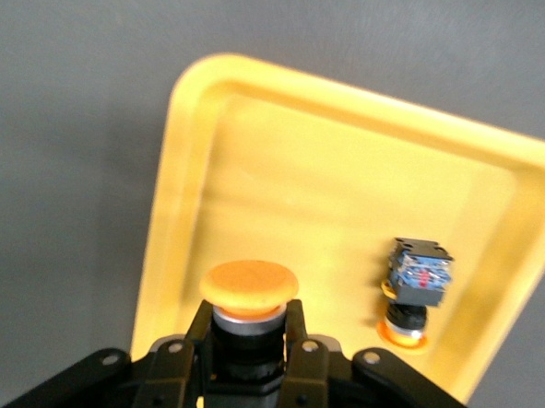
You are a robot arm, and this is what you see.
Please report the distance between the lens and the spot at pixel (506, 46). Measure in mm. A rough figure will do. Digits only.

224

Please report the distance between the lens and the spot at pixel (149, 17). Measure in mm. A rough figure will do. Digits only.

228

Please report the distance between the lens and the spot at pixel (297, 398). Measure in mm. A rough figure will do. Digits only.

87

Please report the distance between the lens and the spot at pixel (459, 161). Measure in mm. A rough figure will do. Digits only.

248

